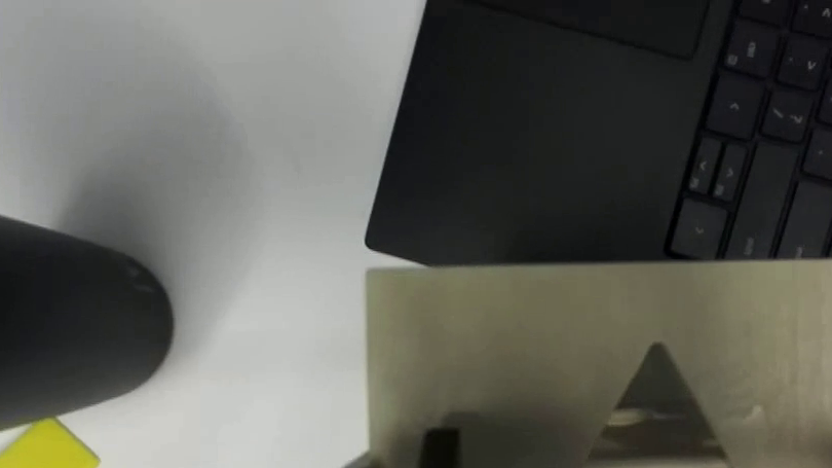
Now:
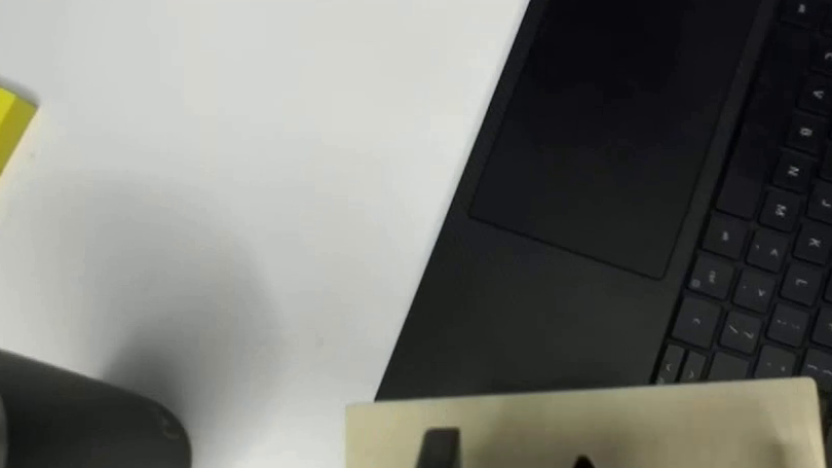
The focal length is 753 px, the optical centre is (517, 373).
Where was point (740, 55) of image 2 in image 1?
out of view
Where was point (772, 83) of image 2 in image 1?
out of view
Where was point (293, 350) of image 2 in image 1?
[269, 181]
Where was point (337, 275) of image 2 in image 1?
[308, 87]
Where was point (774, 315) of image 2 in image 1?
[830, 94]
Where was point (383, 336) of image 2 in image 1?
[371, 157]
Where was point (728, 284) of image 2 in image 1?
[775, 59]
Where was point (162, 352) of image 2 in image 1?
[120, 195]
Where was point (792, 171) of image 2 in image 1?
out of view
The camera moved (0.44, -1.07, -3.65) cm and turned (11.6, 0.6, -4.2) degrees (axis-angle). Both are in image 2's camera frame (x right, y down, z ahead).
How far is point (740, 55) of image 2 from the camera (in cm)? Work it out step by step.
Match in image 1: out of view, so can't triangulate
Estimated depth ≈ 34.3 cm
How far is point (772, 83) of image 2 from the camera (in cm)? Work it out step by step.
Match in image 1: out of view, so can't triangulate
Estimated depth ≈ 33.9 cm
